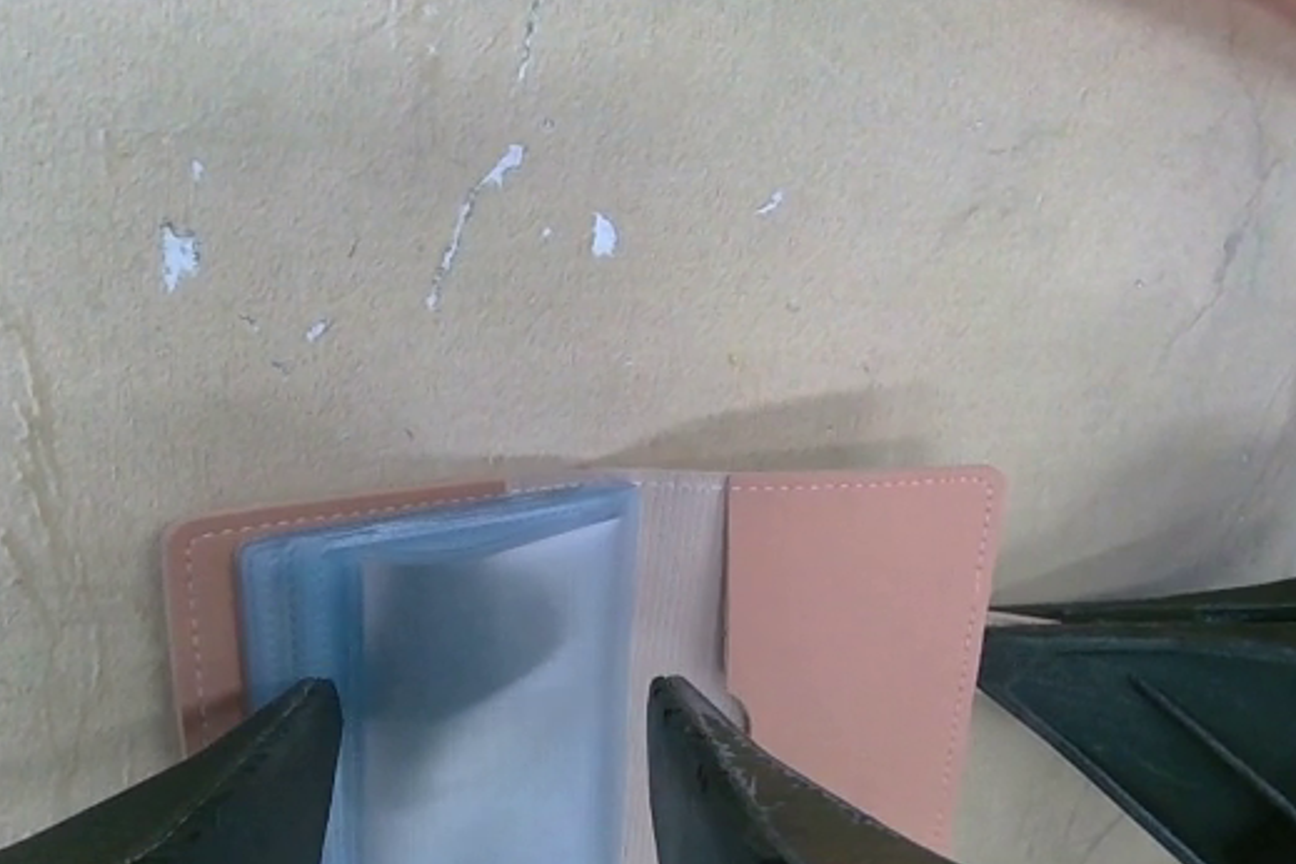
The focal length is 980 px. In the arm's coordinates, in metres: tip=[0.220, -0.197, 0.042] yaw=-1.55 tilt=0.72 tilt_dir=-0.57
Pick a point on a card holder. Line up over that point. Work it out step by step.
Card holder: pixel (468, 628)
Going straight down, the gripper lands at: (459, 669)
Gap right in the image ≈ 0.001 m
Gap up in the image ≈ 0.007 m
Image right, in the arm's axes = (cos(yaw), sin(yaw)) = (cos(-1.55), sin(-1.55)) = (0.021, -1.000)
Image up, in the arm's axes = (-sin(yaw), cos(yaw)) = (1.000, 0.021)
Move = gap right × image right + gap up × image up = 0.001 × (0.021, -1.000) + 0.007 × (1.000, 0.021) = (0.007, -0.001) m
Goal = tip + move = (0.220, -0.197) + (0.007, -0.001) = (0.227, -0.198) m
Length of the move = √(0.007² + (-0.001)²) = 0.007 m
Lined up before the move (within 0.02 m)? 0.007 < 0.02, so yes
